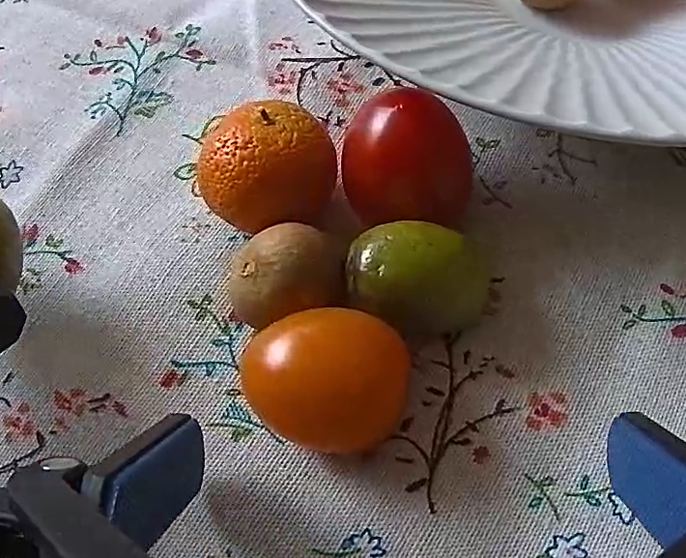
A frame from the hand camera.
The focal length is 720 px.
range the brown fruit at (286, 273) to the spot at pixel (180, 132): 8 cm
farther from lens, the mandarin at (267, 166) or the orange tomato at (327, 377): the mandarin
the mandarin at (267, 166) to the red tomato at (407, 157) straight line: 3 cm
